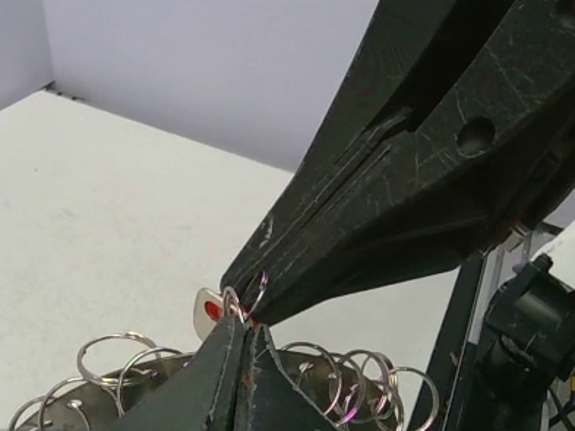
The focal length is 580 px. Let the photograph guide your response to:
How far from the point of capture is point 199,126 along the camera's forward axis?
0.91 metres

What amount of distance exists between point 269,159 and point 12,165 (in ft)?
1.19

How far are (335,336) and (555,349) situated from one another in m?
0.21

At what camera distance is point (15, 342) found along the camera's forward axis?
52.4 cm

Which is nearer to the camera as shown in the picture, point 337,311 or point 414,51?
point 414,51

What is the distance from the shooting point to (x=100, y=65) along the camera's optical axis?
3.020 ft

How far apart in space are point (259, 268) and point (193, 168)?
2.102ft

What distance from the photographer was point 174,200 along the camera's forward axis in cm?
73.4

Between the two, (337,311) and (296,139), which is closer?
(337,311)

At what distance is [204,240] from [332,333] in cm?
19.5

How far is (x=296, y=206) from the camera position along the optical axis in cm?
16.7

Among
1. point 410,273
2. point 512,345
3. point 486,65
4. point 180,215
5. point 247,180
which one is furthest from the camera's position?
point 247,180

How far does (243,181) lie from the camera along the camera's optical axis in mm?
788

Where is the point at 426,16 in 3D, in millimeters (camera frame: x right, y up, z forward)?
(34, 49, 147)

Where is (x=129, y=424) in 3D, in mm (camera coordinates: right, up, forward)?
(-23, -30, 79)

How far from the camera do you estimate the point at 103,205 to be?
0.71 m

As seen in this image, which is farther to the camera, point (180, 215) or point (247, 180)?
point (247, 180)

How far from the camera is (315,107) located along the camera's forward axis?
0.81 metres

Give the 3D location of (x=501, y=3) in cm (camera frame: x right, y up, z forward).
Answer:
(5.2, 5.1, 14.7)

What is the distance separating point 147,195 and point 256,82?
23.0 cm

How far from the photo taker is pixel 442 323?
62.6cm

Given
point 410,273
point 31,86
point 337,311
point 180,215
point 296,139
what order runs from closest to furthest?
point 410,273 → point 337,311 → point 180,215 → point 296,139 → point 31,86

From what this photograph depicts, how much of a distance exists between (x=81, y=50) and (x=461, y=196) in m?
0.88
